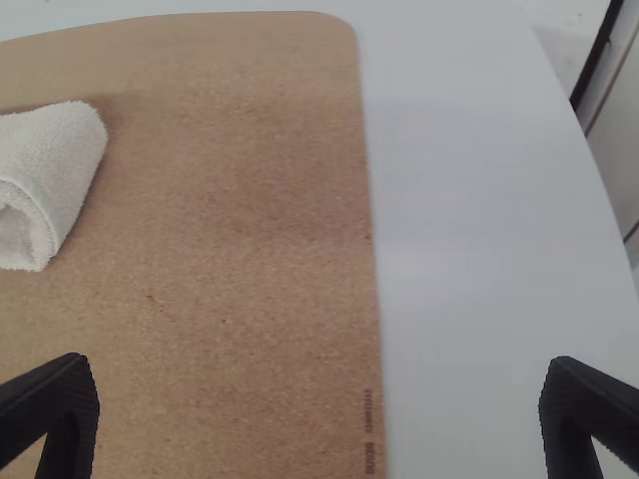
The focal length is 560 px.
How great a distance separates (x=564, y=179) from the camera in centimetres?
36.6

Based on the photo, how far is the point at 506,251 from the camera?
332 millimetres

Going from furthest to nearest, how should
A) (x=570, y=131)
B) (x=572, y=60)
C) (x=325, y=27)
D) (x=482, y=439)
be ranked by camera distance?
1. (x=572, y=60)
2. (x=325, y=27)
3. (x=570, y=131)
4. (x=482, y=439)

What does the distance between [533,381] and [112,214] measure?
278 mm

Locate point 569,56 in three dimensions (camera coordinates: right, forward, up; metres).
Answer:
(0.451, 0.856, 0.336)

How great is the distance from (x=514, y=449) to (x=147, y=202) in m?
0.27

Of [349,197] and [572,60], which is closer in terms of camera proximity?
[349,197]

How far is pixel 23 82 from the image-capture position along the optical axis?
0.41 metres

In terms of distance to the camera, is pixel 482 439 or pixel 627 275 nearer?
pixel 482 439

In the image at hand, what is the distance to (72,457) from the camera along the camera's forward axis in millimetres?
85

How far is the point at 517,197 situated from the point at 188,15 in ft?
1.06

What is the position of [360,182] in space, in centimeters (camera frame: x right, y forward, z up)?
(2.6, 35.3, 3.7)

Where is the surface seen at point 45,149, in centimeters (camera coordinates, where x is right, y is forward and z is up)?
(-16.5, 29.1, 5.6)

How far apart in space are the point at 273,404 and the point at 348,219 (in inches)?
4.83

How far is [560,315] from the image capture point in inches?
12.15

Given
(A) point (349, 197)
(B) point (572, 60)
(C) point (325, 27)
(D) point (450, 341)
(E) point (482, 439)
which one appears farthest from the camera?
(B) point (572, 60)

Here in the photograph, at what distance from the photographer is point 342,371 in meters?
0.29

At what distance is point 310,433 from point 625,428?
22.2cm

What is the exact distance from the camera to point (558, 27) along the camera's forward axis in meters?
0.79

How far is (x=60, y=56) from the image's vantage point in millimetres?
424

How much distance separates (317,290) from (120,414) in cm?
13.2

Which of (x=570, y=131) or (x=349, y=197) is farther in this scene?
(x=570, y=131)

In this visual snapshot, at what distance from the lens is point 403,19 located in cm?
45.8
